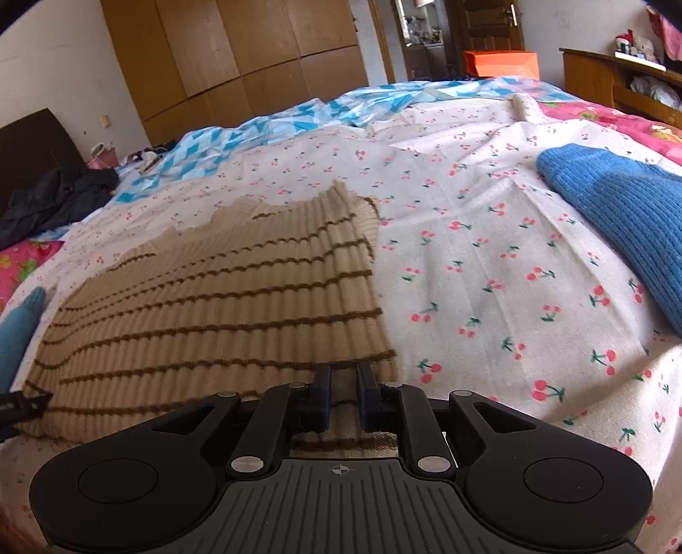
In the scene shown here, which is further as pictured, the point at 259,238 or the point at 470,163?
the point at 470,163

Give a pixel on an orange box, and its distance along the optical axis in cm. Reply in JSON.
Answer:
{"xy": [498, 61], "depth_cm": 78.2}

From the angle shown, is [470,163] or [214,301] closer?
[214,301]

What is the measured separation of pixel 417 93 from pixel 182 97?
6.663 ft

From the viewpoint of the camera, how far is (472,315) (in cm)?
17.3

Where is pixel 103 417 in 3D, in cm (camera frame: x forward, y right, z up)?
(15.8, -16.0, -8.4)

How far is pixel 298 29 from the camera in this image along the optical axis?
5.140 ft

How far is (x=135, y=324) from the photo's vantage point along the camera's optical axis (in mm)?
210

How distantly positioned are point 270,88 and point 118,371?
224.2 centimetres

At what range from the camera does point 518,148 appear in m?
0.327

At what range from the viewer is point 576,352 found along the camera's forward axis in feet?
0.413

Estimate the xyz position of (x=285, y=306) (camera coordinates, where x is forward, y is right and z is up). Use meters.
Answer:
(0.197, -0.035, -0.008)

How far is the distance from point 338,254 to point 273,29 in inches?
88.04

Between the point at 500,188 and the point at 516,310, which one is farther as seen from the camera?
the point at 500,188

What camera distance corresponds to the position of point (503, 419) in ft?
0.232

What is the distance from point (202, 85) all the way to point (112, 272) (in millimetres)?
2117

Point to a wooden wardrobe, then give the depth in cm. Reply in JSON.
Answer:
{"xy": [239, 56], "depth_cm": 163.4}

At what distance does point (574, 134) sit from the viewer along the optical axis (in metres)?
0.290

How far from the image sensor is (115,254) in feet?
1.291
